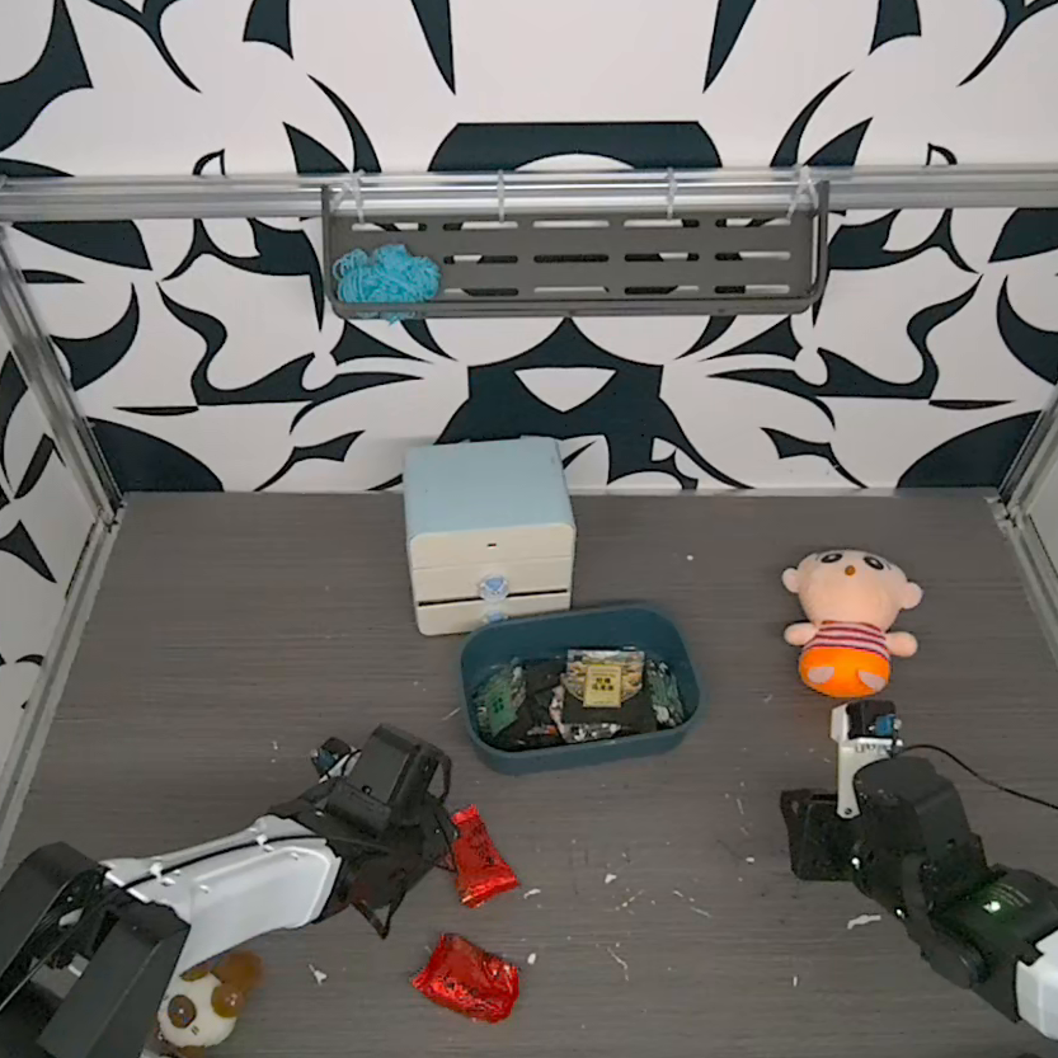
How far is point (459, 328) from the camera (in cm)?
108.8
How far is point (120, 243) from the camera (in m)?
0.99
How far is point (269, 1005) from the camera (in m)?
0.83
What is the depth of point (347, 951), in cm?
85.4
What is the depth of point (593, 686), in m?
0.97
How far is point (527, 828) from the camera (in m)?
0.94
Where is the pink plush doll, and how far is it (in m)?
(849, 640), 1.014 m
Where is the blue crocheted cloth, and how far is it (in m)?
(390, 278), 0.925 m
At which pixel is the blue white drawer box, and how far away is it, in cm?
(493, 529), 98.4 cm
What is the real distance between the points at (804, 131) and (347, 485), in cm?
66.5
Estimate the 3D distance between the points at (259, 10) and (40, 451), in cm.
56.5
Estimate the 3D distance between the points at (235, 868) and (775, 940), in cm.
53.4
